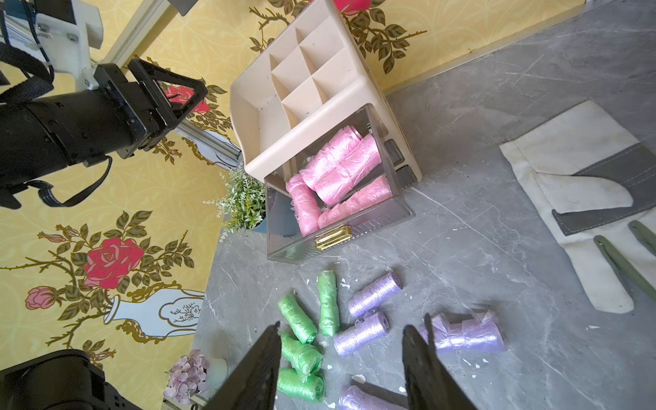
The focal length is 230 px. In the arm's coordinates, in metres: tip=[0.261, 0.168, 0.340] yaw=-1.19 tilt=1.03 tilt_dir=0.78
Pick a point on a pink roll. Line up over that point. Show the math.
Pink roll: at (344, 141)
Spot straight below the gripper: (454, 331)
Error right in the picture ≈ -0.067 m
Error up in the picture ≈ 0.213 m
Picture right, in the arm's axes = (cos(yaw), sin(yaw)) = (cos(-1.19), sin(-1.19)) = (0.372, -0.928)
Picture up, in the arm's axes = (-sin(yaw), cos(yaw)) = (0.928, 0.372)
Move = error right × picture right + error up × picture up = -0.067 × (0.372, -0.928) + 0.213 × (0.928, 0.372) = (0.173, 0.141) m
Goal = tip + move = (0.261, 0.168) + (0.173, 0.141) = (0.434, 0.309) m
Length of the move = √(0.173² + 0.141²) = 0.223 m
Lined up to begin with (within 0.02 m)? 0.223 ≥ 0.02, so no
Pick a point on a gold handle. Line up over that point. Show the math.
Gold handle: at (338, 235)
Spot straight below the gripper: (454, 331)
Error right in the picture ≈ -0.077 m
Error up in the picture ≈ 0.091 m
Picture right, in the arm's axes = (cos(yaw), sin(yaw)) = (cos(-1.19), sin(-1.19)) = (0.372, -0.928)
Picture up, in the arm's axes = (-sin(yaw), cos(yaw)) = (0.928, 0.372)
Move = error right × picture right + error up × picture up = -0.077 × (0.372, -0.928) + 0.091 × (0.928, 0.372) = (0.056, 0.105) m
Goal = tip + move = (0.261, 0.168) + (0.056, 0.105) = (0.317, 0.273) m
Length of the move = √(0.056² + 0.105²) = 0.119 m
Lined up to begin with (within 0.02 m)? 0.119 ≥ 0.02, so no
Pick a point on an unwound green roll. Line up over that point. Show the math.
Unwound green roll: at (304, 328)
Spot straight below the gripper: (454, 331)
Error right in the picture ≈ -0.267 m
Error up in the picture ≈ -0.001 m
Picture right, in the arm's axes = (cos(yaw), sin(yaw)) = (cos(-1.19), sin(-1.19)) = (0.372, -0.928)
Picture up, in the arm's axes = (-sin(yaw), cos(yaw)) = (0.928, 0.372)
Move = error right × picture right + error up × picture up = -0.267 × (0.372, -0.928) + (-0.001) × (0.928, 0.372) = (-0.100, 0.247) m
Goal = tip + move = (0.261, 0.168) + (-0.100, 0.247) = (0.161, 0.415) m
Length of the move = √((-0.100)² + 0.247²) = 0.266 m
Lined up to begin with (within 0.02 m)? 0.266 ≥ 0.02, so no
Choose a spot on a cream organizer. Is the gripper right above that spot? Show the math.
Cream organizer: at (306, 84)
Spot straight below the gripper: (454, 331)
Error right in the picture ≈ -0.086 m
Error up in the picture ≈ 0.263 m
Picture right, in the arm's axes = (cos(yaw), sin(yaw)) = (cos(-1.19), sin(-1.19)) = (0.372, -0.928)
Picture up, in the arm's axes = (-sin(yaw), cos(yaw)) = (0.928, 0.372)
Move = error right × picture right + error up × picture up = -0.086 × (0.372, -0.928) + 0.263 × (0.928, 0.372) = (0.212, 0.178) m
Goal = tip + move = (0.261, 0.168) + (0.212, 0.178) = (0.473, 0.346) m
Length of the move = √(0.212² + 0.178²) = 0.277 m
Lined up (within 0.02 m)? 0.277 ≥ 0.02, so no
